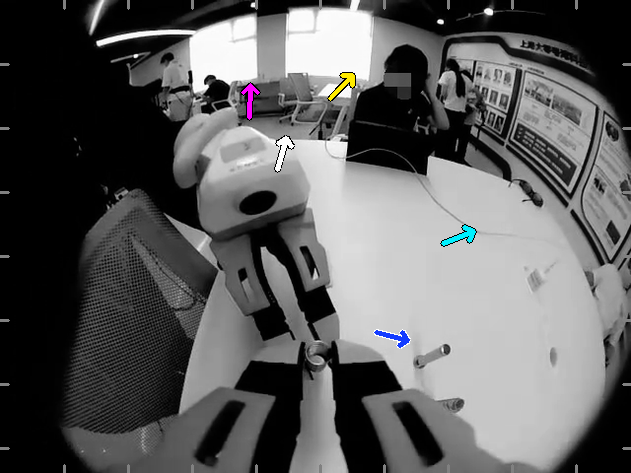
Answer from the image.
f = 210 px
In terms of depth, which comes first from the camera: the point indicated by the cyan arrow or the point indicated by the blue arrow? the point indicated by the blue arrow
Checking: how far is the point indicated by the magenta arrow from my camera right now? 3064 millimeters
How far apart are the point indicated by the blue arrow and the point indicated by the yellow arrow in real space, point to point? 4556 millimeters
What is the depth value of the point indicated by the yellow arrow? 3102 millimeters
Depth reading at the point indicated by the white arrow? 2662 millimeters
